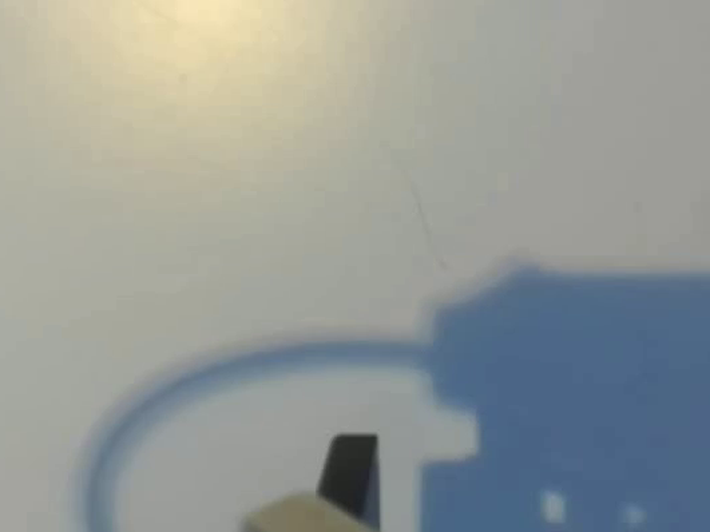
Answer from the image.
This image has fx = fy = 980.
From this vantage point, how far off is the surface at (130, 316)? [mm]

Roughly 257 millimeters from the viewpoint.

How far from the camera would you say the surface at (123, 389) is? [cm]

Close to 26.0 centimeters.

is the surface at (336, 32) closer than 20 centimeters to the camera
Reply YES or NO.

NO.

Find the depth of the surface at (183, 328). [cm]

Maybe 25.6 centimeters.

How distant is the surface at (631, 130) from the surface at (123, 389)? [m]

I get 0.145 meters.

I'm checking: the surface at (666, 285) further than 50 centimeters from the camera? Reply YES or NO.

NO.

